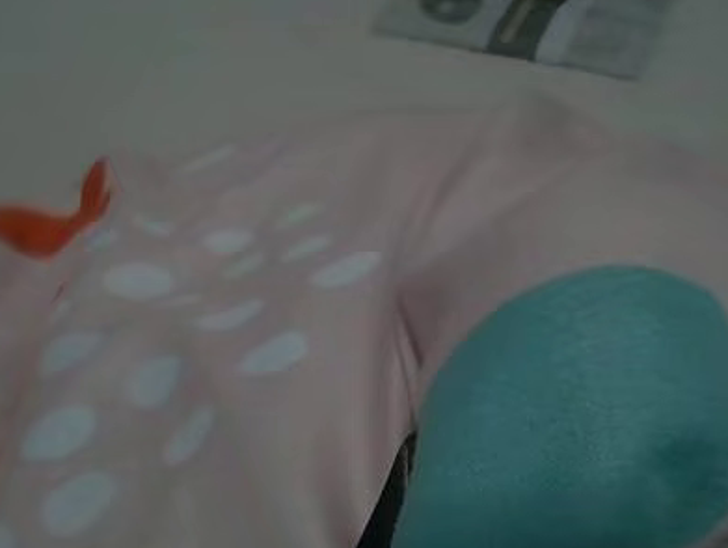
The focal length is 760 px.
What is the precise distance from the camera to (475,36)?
60.3cm

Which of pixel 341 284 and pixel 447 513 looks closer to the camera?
pixel 447 513

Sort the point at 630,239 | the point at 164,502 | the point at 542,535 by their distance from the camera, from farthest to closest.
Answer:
the point at 164,502 > the point at 630,239 > the point at 542,535

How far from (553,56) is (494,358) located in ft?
1.846

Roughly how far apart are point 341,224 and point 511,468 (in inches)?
4.49

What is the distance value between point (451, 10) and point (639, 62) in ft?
0.516

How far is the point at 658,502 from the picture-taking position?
0.057 meters

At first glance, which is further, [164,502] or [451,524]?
[164,502]

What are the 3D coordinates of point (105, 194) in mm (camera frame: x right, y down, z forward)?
(-74, -22, 225)

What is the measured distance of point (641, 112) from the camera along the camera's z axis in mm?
536

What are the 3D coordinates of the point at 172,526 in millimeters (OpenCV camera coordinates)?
(-28, 37, 109)

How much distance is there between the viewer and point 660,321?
59 millimetres

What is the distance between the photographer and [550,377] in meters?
0.059

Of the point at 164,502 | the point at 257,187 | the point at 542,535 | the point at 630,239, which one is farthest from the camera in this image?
the point at 257,187

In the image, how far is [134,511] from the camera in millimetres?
114

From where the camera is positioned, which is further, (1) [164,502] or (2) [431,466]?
(1) [164,502]

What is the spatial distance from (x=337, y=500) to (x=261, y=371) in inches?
1.35

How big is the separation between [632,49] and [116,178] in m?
0.467

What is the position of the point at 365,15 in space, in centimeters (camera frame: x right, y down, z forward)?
(0.2, -20.9, 63.5)

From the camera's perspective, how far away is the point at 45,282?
20.7cm

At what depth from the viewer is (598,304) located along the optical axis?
0.060 m

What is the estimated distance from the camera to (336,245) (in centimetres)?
16.1
